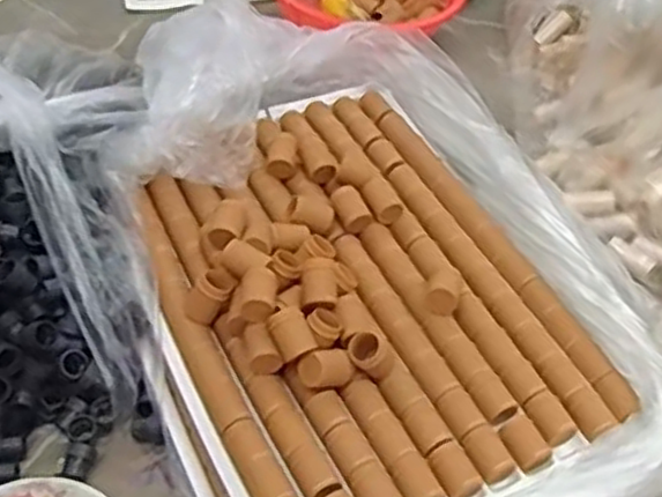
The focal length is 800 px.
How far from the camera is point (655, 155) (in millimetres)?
740

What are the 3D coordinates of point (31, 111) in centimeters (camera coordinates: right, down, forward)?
(-23.3, -10.6, 63.1)

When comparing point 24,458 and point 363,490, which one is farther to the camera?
point 24,458

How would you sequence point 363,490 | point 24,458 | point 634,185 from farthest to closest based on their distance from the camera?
1. point 634,185
2. point 24,458
3. point 363,490

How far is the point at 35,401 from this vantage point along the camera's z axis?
1.890 feet

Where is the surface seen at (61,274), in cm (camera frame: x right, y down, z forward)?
(-19.9, 2.0, 59.3)

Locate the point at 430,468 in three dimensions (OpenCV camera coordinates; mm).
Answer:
(66, 147, 528)

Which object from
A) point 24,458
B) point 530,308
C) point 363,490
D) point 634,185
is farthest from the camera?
point 634,185

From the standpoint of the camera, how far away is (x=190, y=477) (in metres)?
0.551

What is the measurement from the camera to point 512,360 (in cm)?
60.2

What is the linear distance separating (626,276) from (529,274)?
0.283ft

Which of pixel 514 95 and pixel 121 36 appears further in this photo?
pixel 121 36

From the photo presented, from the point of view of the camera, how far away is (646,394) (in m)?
0.583

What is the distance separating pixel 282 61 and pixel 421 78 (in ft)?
0.431

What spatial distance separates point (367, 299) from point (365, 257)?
0.055 meters

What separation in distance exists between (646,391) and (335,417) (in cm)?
23.2

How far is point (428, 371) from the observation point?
596mm

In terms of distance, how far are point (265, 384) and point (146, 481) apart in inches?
4.29

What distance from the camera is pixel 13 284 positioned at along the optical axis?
580 millimetres

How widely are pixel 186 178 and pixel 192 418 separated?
213 millimetres

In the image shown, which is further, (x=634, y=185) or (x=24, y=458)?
(x=634, y=185)

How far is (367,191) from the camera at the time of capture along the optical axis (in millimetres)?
694

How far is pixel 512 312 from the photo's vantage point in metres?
0.634
